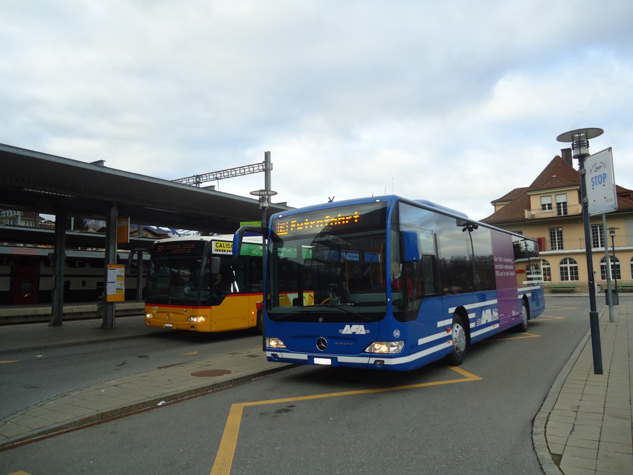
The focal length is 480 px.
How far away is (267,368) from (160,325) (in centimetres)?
636

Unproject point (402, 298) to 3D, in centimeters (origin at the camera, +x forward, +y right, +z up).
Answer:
(729, 132, -94)

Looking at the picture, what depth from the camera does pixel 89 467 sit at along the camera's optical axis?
463 centimetres

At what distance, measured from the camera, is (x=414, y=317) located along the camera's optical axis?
7.50m

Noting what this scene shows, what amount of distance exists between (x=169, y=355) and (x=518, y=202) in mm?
51151

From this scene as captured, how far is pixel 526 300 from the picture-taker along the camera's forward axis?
15.1 meters

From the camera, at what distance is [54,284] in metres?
19.8

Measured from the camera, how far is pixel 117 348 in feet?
44.4

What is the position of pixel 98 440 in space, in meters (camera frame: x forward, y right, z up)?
(5.48, -2.51, -2.34)

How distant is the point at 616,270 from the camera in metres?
48.6

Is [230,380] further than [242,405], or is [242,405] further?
[230,380]

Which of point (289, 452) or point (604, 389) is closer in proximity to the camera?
point (289, 452)

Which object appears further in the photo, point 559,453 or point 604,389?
point 604,389

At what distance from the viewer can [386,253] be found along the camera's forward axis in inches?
285

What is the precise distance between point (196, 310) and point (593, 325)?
388 inches

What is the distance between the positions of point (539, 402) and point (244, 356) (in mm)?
6427

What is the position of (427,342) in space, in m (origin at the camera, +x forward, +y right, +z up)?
(7.91, 1.85, -1.75)

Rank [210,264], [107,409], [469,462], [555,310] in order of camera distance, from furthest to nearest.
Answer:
1. [555,310]
2. [210,264]
3. [107,409]
4. [469,462]

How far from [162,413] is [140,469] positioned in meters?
2.11

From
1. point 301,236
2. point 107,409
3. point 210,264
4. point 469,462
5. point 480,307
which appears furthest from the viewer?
point 210,264

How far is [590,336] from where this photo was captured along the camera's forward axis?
13.3m

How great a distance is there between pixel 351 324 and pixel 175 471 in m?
3.55

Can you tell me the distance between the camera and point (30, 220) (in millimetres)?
63281
